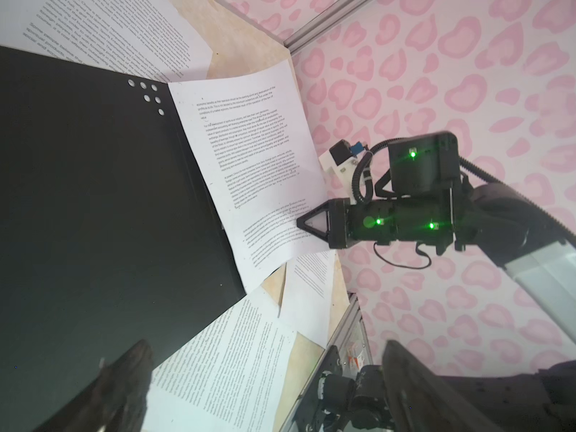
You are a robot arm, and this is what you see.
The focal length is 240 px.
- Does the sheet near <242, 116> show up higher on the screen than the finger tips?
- Yes
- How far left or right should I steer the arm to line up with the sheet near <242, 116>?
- Left 3.5 cm
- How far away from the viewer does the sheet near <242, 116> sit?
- 40.4 cm
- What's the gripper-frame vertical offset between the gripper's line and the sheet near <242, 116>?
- Up 4.6 cm
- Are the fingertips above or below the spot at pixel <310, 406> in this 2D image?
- Above
